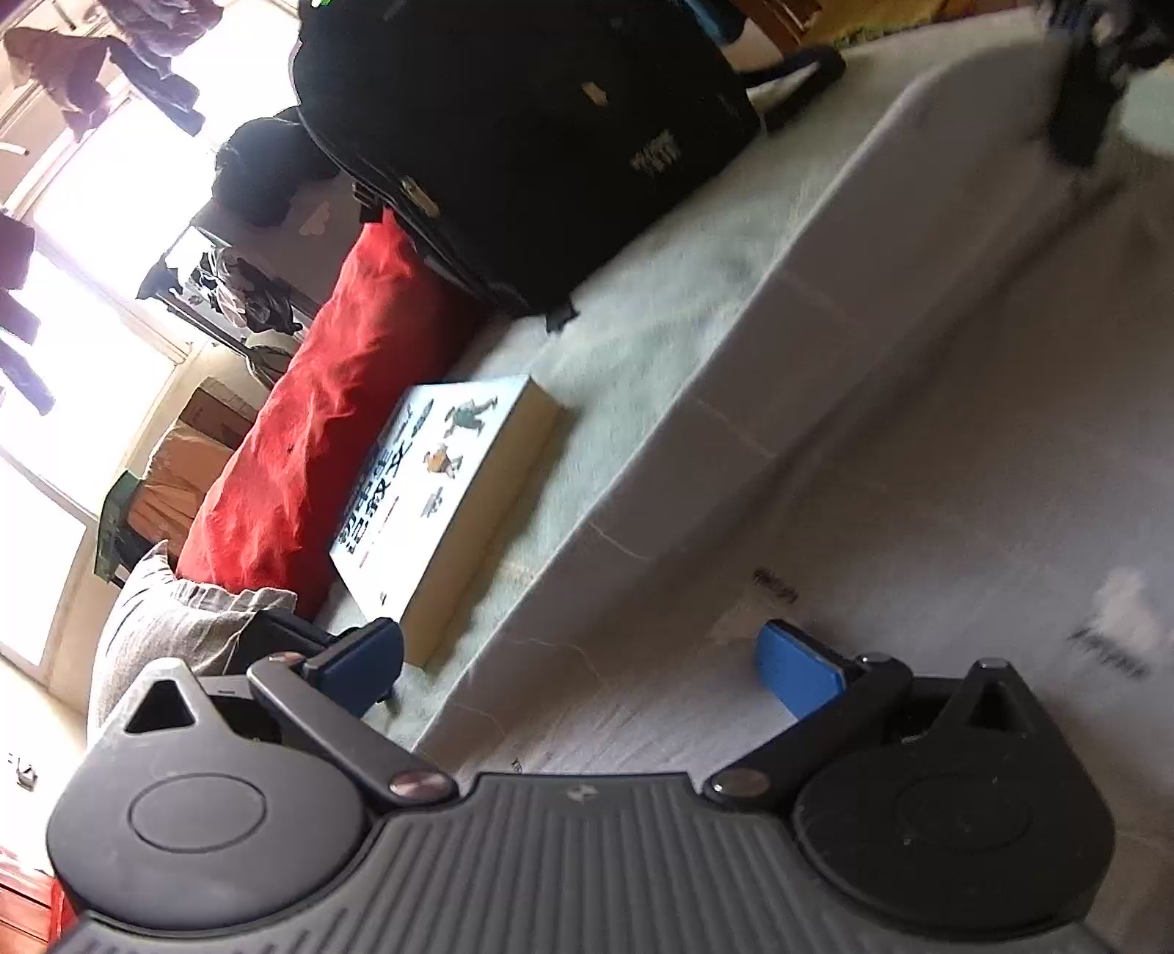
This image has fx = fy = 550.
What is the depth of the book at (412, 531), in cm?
37.0
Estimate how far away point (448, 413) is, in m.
0.406
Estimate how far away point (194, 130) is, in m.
1.417
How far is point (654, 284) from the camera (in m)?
0.338
